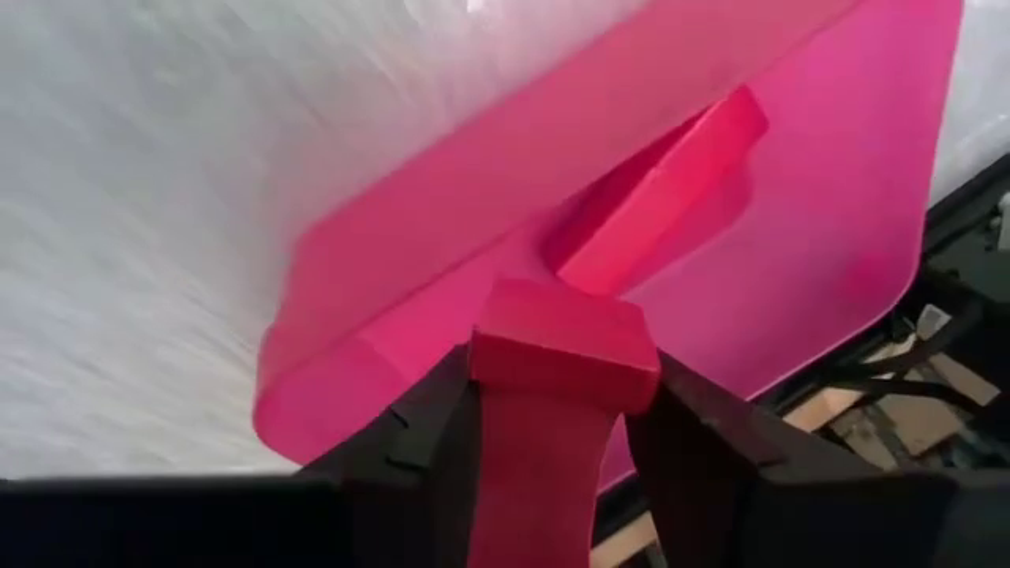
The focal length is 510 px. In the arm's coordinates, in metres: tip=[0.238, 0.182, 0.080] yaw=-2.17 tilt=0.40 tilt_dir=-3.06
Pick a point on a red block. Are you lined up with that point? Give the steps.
Red block: pixel (557, 388)
Going straight down, the gripper lands at: (553, 372)
Gap right in the image ≈ -0.007 m
Gap up in the image ≈ 0.016 m (as if seen from straight overhead; perspective puts the point's pixel below the landing spot)
Image right, in the arm's axes = (cos(yaw), sin(yaw)) = (cos(-2.17), sin(-2.17)) = (-0.564, -0.826)
Image up, in the arm's axes = (-sin(yaw), cos(yaw)) = (0.826, -0.564)
Move = gap right · image right + gap up · image up = -0.007 · (-0.564, -0.826) + 0.016 · (0.826, -0.564) = (0.017, -0.003) m
Goal = tip + move = (0.238, 0.182) + (0.017, -0.003) = (0.255, 0.179) m
Length of the move = √(0.017² + (-0.003)²) = 0.017 m
Lined up (within 0.02 m)? 0.017 < 0.02, so yes
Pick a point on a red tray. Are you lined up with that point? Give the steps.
Red tray: pixel (789, 237)
Going straight down, the gripper lands at: (553, 372)
Gap right in the image ≈ 0.130 m
Gap up in the image ≈ -0.032 m (as if seen from straight overhead; perspective puts the point's pixel above the landing spot)
Image right, in the arm's axes = (cos(yaw), sin(yaw)) = (cos(-2.17), sin(-2.17)) = (-0.564, -0.826)
Image up, in the arm's axes = (-sin(yaw), cos(yaw)) = (0.826, -0.564)
Move = gap right · image right + gap up · image up = 0.130 · (-0.564, -0.826) + (-0.032) · (0.826, -0.564) = (-0.100, -0.089) m
Goal = tip + move = (0.238, 0.182) + (-0.100, -0.089) = (0.138, 0.093) m
Length of the move = √((-0.100)² + (-0.089)²) = 0.134 m
Lined up (within 0.02 m)? 0.134 ≥ 0.02, so no
